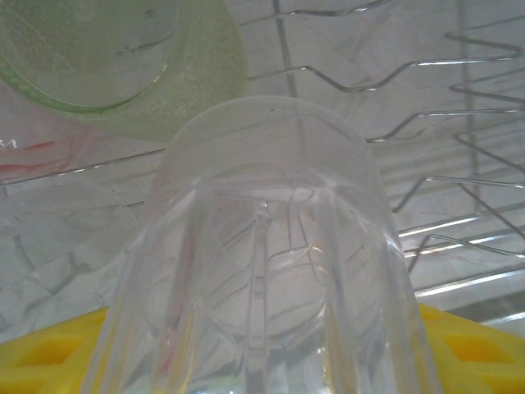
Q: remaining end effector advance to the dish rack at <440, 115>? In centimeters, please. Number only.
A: 16.3
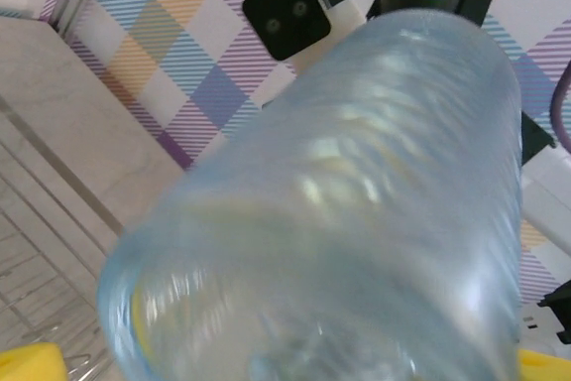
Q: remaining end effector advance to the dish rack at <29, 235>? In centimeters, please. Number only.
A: 31.1
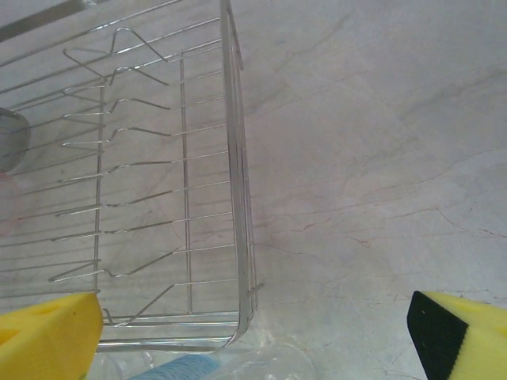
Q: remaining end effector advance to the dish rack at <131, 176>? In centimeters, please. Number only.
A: 26.7
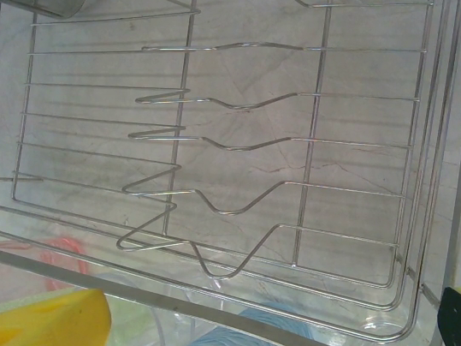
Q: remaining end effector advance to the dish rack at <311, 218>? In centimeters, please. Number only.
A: 14.7
